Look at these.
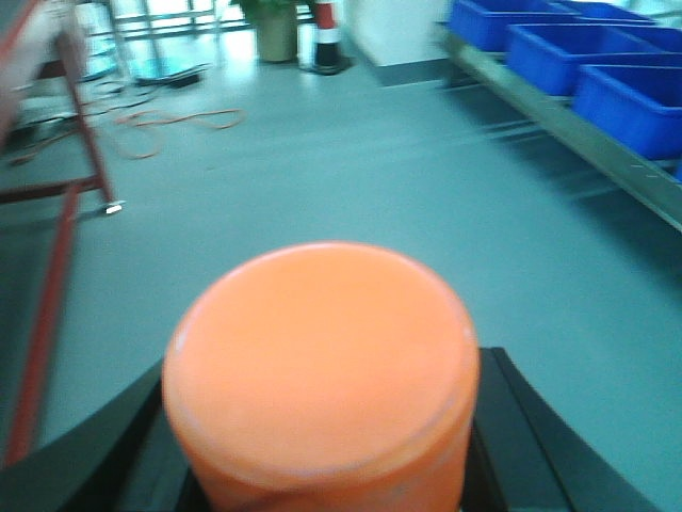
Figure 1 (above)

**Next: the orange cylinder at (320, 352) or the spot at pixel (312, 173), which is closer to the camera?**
The orange cylinder at (320, 352).

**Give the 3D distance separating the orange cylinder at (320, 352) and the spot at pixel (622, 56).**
2.04 metres.

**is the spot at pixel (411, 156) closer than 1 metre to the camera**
No.

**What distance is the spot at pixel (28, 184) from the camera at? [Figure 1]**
2.01 metres.

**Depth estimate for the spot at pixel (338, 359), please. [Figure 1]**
0.09 metres.

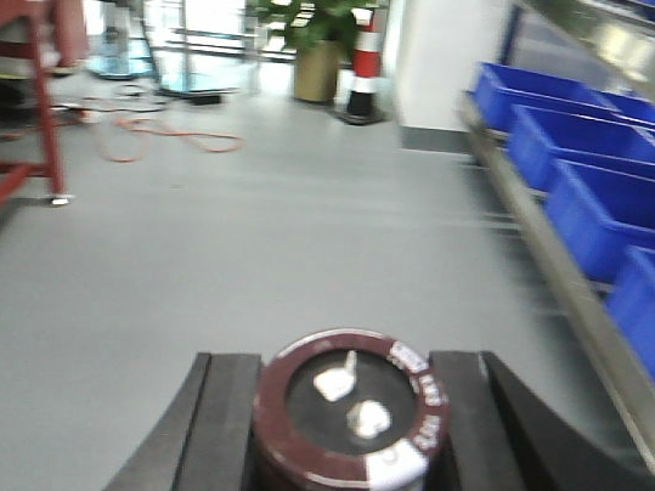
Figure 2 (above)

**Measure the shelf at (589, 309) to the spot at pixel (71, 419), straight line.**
1.20 metres.

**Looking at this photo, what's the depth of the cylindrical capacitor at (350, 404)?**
0.10 metres.

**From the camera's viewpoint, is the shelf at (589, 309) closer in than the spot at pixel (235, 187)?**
Yes.

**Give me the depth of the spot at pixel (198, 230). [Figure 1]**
1.82 metres.

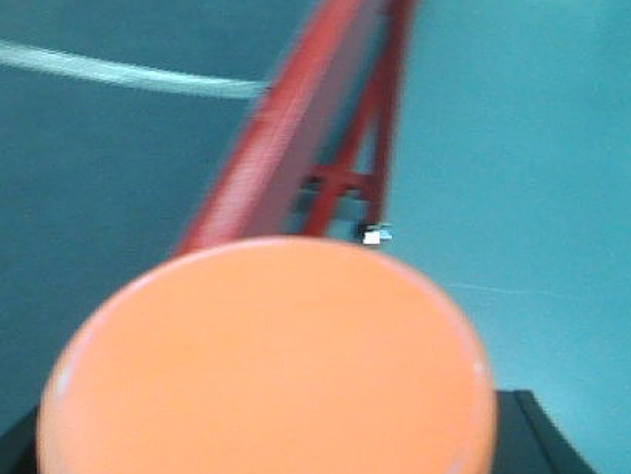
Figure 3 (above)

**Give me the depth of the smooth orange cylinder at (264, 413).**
0.08 metres.

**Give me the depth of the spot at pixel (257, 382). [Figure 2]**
0.11 metres.

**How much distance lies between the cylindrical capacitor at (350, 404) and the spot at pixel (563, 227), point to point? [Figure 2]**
1.62 metres.

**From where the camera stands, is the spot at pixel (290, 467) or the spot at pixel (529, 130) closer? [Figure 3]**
The spot at pixel (290, 467).

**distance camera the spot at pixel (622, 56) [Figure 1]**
1.77 metres.

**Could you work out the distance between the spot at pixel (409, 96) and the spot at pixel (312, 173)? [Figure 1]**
0.86 metres.

